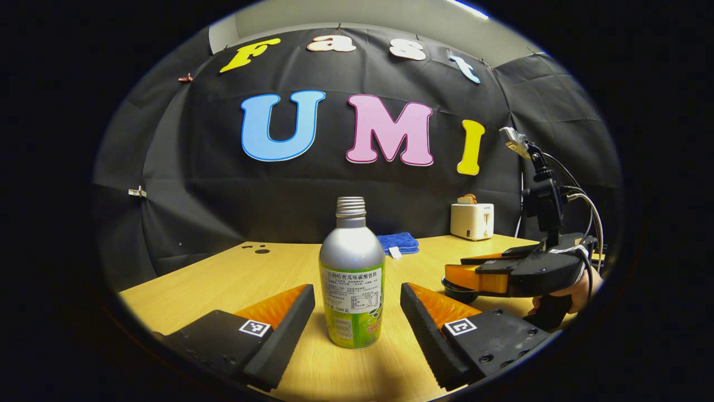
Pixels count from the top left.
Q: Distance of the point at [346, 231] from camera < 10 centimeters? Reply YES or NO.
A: NO
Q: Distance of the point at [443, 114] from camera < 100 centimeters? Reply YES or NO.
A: YES
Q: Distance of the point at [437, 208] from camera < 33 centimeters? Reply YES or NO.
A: NO
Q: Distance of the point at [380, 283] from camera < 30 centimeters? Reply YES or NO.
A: YES
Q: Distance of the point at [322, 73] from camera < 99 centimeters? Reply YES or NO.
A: YES
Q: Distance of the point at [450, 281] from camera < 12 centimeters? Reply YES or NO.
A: NO
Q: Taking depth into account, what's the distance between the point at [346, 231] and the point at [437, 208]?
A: roughly 62.0 centimeters
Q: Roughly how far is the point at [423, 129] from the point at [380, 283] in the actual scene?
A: Around 64.8 centimeters, point to point.
